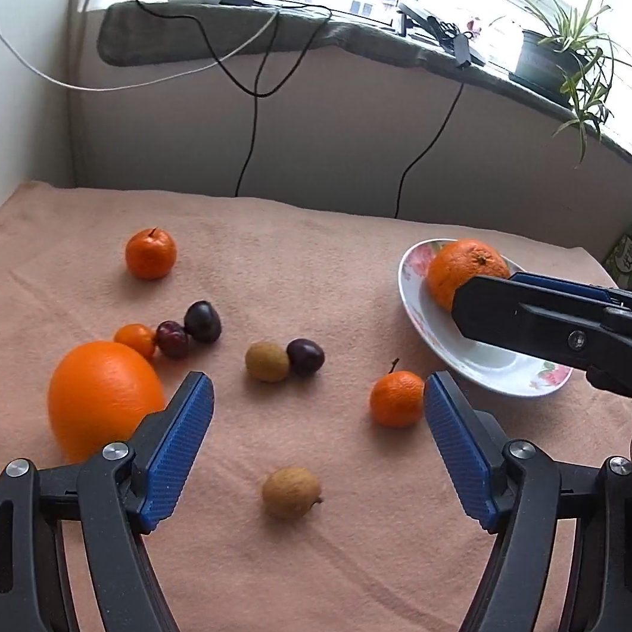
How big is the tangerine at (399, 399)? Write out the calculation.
Physical span ≈ 3.9 cm
Edge pixels: (377, 425), (419, 376)
Apparent span = √((419 − 377)² + (425 − 376)²) = 65 px
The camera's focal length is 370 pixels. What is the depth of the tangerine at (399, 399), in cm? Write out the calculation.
Distance from the camera = focal length × physical span ÷ apparent span = 370 × 3.9 ÷ 65 = 22.2 cm
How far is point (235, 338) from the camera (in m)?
0.24
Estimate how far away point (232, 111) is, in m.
0.42
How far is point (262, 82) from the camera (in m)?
0.41
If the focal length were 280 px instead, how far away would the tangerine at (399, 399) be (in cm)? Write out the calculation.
Distance from the camera = focal length × physical span ÷ apparent span = 280 × 3.9 ÷ 65 = 16.8 cm
